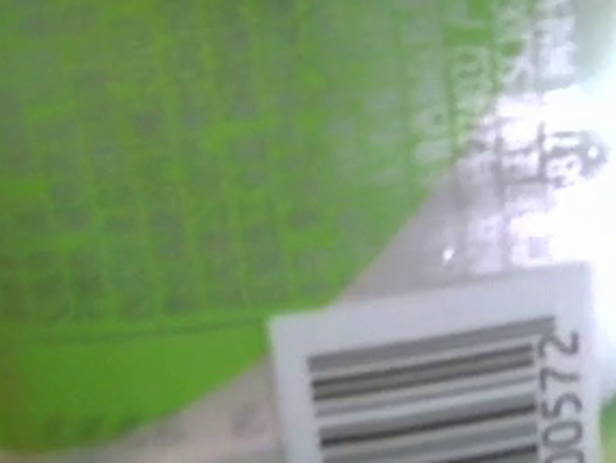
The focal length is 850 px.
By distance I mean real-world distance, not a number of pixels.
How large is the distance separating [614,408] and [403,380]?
0.64 inches

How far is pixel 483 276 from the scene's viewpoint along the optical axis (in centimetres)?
5.9

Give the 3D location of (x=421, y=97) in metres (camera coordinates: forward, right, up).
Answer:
(0.054, 0.007, 0.009)

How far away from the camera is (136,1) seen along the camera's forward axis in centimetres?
5.2

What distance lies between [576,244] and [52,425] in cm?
3.9

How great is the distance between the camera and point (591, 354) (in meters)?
0.061

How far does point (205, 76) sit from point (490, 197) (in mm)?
20

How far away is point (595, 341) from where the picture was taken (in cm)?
6.1

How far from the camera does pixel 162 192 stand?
5.6 centimetres

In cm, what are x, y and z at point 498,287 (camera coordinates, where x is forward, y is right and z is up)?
(5.9, 1.3, -0.4)

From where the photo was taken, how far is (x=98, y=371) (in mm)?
61

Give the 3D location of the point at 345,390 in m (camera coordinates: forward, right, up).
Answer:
(0.061, 0.003, -0.011)

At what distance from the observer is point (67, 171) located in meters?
0.056

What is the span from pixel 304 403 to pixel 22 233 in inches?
0.89

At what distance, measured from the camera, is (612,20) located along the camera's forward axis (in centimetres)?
5.3

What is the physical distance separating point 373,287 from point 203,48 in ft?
0.065

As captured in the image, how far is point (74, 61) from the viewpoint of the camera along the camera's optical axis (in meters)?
0.054
